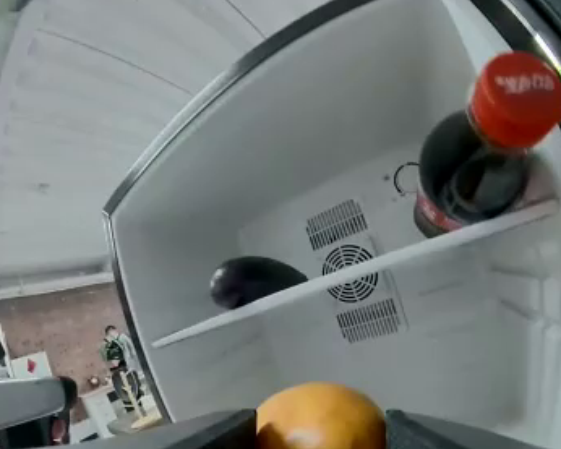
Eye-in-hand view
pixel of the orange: (321, 448)
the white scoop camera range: Not in view
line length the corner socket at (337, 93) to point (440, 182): Not visible
